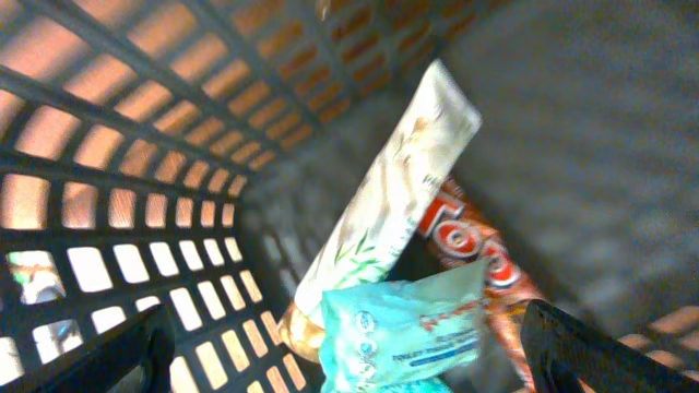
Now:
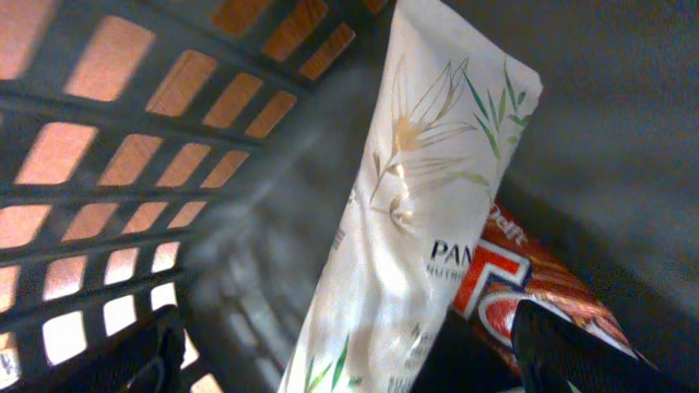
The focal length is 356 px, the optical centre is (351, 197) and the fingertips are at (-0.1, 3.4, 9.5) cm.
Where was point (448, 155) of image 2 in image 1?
[437, 137]
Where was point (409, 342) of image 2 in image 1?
[404, 226]
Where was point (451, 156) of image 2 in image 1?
[438, 138]
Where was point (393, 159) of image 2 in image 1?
[411, 136]
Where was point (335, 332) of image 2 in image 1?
[359, 229]
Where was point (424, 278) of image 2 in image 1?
[417, 194]
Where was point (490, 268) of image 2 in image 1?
[445, 206]
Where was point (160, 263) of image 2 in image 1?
[233, 189]
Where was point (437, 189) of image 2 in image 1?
[430, 151]
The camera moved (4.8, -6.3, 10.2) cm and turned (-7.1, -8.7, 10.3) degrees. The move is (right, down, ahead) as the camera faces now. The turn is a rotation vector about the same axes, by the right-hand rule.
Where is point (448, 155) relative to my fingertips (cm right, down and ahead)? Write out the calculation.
In image 1: (437, 137)
Lens distortion: small
Corrected for the turn = (437, 137) rotated by (7.1, 8.7, -10.3) degrees = (483, 65)
Parallax in y = 65 - 155 = -90 px
Pixels from centre = 65 - 197 = -132 px
Depth = (focal length * move down - pixels from centre * move ahead) / parallax = (356 * (-6.3) - (-132) * 10.2) / (-90) = (-2242.8 - (-1346.4)) / (-90) = -896.4 / (-90) = 10.0 cm
Right of the camera = (x - centre x) * depth / focal length = (448 - 351) * 10.0 / 356 = 2.7 cm
Down from the camera = (y - centre y) * depth / focal length = (155 - 197) * 10.0 / 356 = -1.2 cm
From the fingertips = (right, down, depth) - fingertips = (2.7, -1.2, 10.0) - (-0.1, 3.4, 9.5) = (2.8, -4.6, 0.5) cm
Between the fingers? no
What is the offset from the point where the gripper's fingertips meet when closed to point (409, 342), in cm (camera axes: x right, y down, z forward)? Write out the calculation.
In image 1: (404, 226)
Lens distortion: small
Corrected for the turn = (404, 226) rotated by (7.1, 8.7, -10.3) degrees = (461, 167)
Parallax in y = 167 - 342 = -175 px
Pixels from centre = 167 - 197 = -30 px
Depth = (focal length * move down - pixels from centre * move ahead) / parallax = (356 * (-6.3) - (-30) * 10.2) / (-175) = (-2242.8 - (-306)) / (-175) = -1936.8 / (-175) = 11.1 cm
Right of the camera = (x - centre x) * depth / focal length = (409 - 351) * 11.1 / 356 = 1.8 cm
Down from the camera = (y - centre y) * depth / focal length = (342 - 197) * 11.1 / 356 = 4.5 cm
From the fingertips = (right, down, depth) - fingertips = (1.8, 4.5, 11.1) - (-0.1, 3.4, 9.5) = (1.9, 1.1, 1.6) cm
Between the fingers? maybe
